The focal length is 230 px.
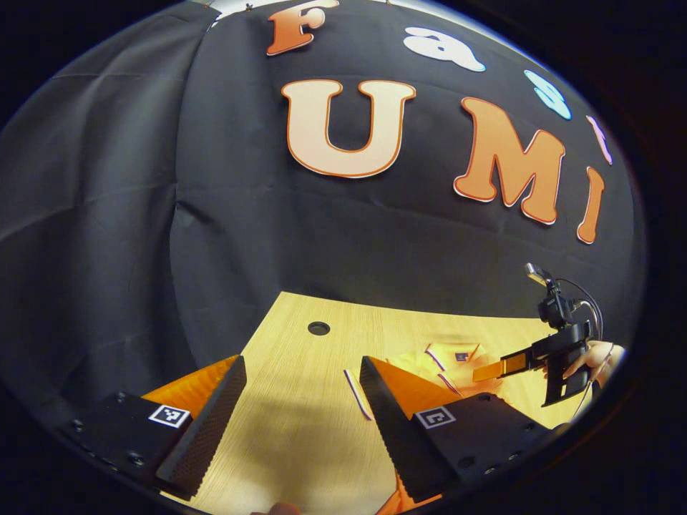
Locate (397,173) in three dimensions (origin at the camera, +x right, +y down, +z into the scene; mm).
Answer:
(141, -235, 527)

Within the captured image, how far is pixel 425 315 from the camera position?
2.175 ft

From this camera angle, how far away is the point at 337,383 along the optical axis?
38.4 centimetres

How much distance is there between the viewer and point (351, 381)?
1.278 ft

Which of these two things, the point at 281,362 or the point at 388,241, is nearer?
the point at 281,362

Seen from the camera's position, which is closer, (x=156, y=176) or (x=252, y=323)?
(x=156, y=176)

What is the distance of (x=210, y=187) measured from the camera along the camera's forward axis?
503 millimetres

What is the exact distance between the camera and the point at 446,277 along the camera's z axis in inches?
24.86

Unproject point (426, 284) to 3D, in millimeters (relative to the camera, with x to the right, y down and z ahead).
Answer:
(252, 88, 651)

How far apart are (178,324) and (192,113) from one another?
2.352 ft

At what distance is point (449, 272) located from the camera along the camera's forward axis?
0.624m

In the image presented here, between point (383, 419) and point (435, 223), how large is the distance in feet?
1.842

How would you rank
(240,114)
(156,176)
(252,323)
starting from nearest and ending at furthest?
(156,176) < (240,114) < (252,323)

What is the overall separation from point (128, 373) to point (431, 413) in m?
0.711

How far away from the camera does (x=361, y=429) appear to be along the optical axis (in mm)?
280

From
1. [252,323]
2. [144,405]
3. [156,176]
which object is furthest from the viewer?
[252,323]

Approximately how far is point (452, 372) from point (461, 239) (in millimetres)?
381

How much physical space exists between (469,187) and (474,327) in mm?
461

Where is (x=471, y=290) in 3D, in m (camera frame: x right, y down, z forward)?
(0.413, 0.113, 0.641)

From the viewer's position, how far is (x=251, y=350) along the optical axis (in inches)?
16.80

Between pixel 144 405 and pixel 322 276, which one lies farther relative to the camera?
pixel 322 276

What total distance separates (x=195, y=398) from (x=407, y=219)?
0.589 metres

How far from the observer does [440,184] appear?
51.8 centimetres
